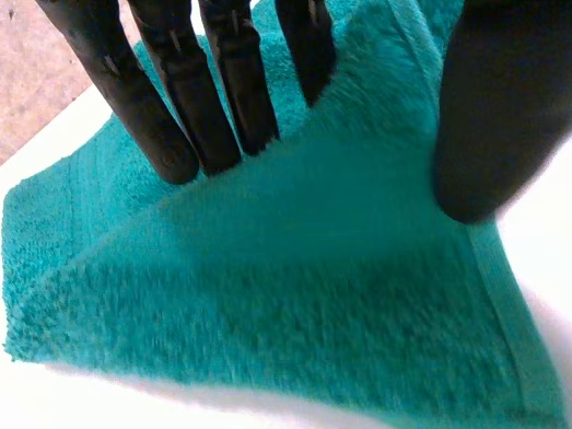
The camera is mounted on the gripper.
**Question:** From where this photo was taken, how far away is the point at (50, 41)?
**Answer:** 18.2 inches

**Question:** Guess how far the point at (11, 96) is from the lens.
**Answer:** 18.2 inches

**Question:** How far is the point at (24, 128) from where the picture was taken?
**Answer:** 18.9 inches

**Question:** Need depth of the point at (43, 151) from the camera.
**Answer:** 17.5 inches

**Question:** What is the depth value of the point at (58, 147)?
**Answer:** 17.0 inches

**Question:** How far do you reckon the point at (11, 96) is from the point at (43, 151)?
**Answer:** 3.1 inches

